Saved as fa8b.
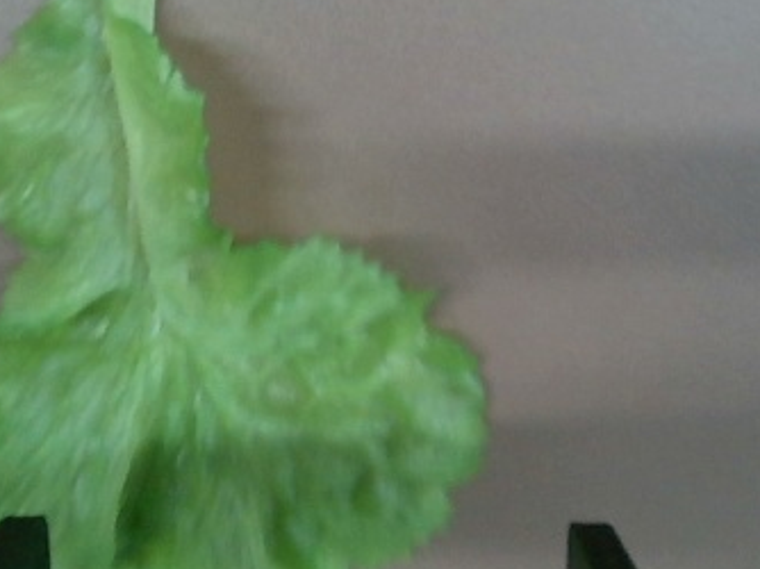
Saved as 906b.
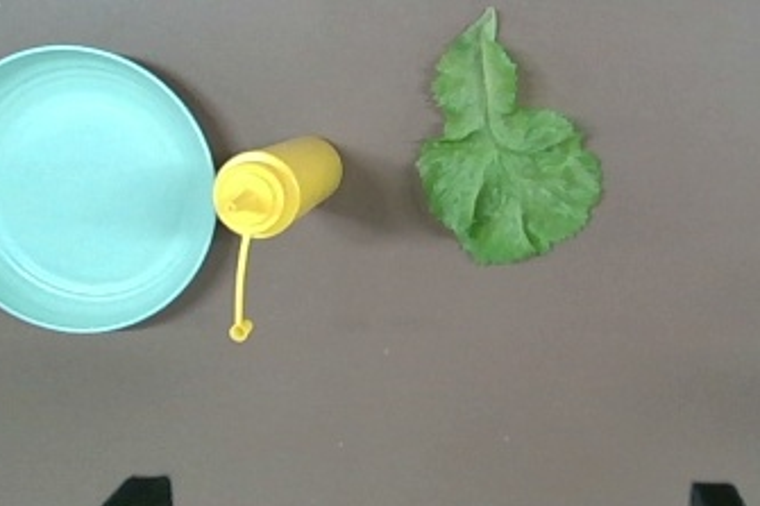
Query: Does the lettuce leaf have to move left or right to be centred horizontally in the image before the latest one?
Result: Right
